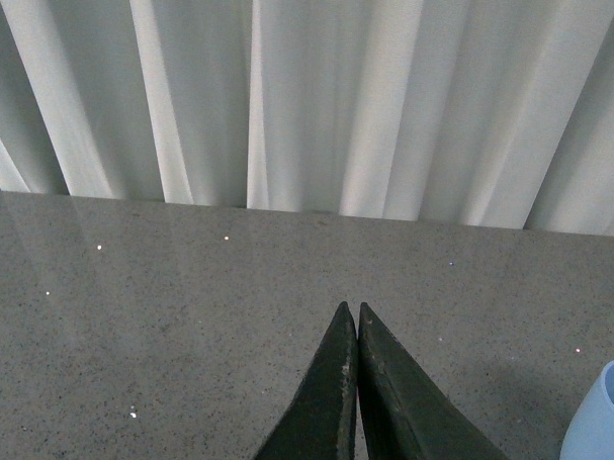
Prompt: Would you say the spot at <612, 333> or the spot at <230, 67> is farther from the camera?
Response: Out of the spot at <612, 333> and the spot at <230, 67>, the one further from the camera is the spot at <230, 67>.

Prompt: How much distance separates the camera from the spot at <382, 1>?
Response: The spot at <382, 1> appears at a camera distance of 45.2 cm.

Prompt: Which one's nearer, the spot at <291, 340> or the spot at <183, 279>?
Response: Comparing the spot at <291, 340> and the spot at <183, 279>, the smaller distance from the camera belongs to the spot at <291, 340>.

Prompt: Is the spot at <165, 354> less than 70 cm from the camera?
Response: Yep.

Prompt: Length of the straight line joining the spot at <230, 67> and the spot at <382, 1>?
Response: As the crow flies, the spot at <230, 67> to the spot at <382, 1> is 21.4 cm.

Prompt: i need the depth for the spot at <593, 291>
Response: From the lens, the spot at <593, 291> is about 50.2 cm away.

